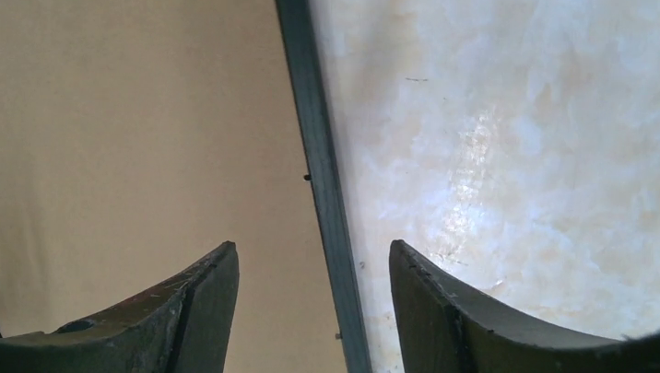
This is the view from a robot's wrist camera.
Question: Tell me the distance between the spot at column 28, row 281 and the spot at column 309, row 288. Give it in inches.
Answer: 10 inches.

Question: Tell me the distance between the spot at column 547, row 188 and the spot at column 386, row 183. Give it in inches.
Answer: 4 inches.

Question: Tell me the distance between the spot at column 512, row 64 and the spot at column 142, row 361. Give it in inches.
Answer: 9 inches.

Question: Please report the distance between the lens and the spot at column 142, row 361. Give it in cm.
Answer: 7 centimetres.

